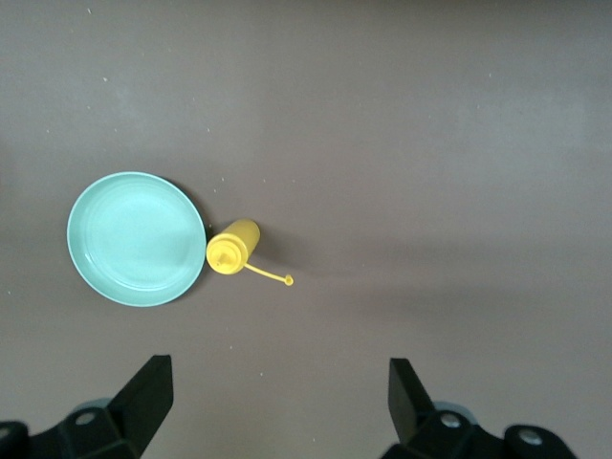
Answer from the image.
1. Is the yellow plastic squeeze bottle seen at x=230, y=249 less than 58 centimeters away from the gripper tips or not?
Yes
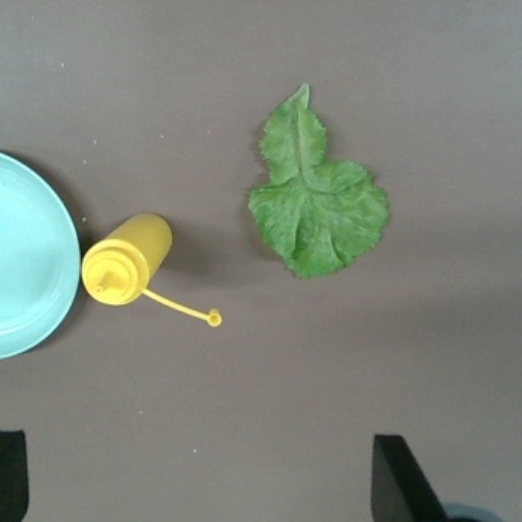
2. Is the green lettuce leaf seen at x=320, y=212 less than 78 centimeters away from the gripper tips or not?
Yes
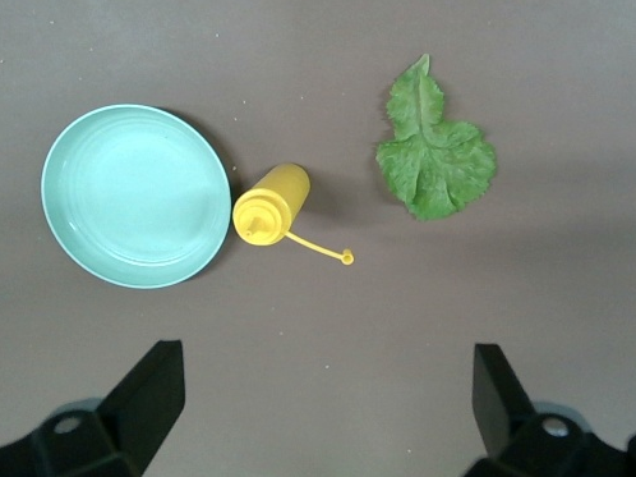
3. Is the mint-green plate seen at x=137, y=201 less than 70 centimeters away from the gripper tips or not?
Yes
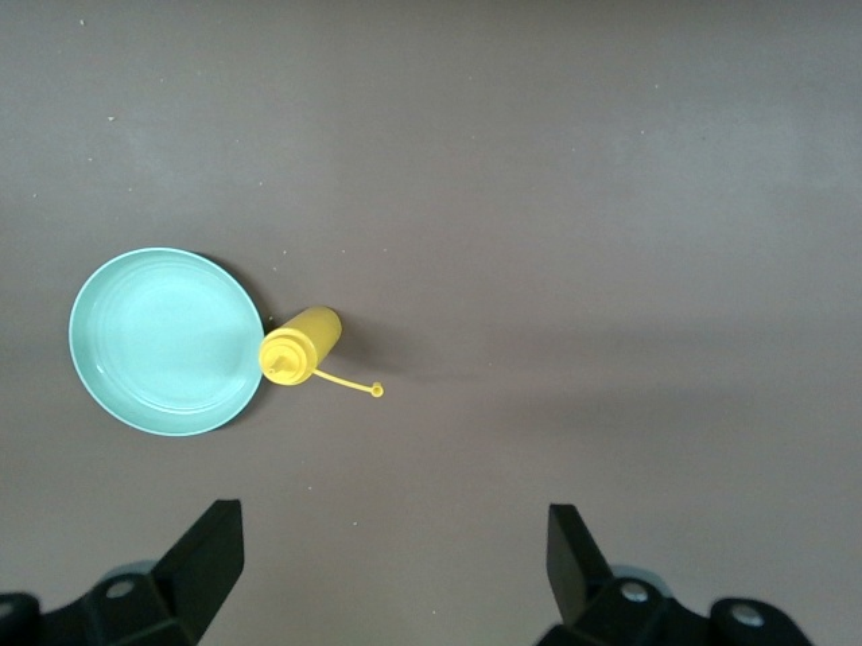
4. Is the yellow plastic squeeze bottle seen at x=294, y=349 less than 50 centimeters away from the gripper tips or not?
Yes
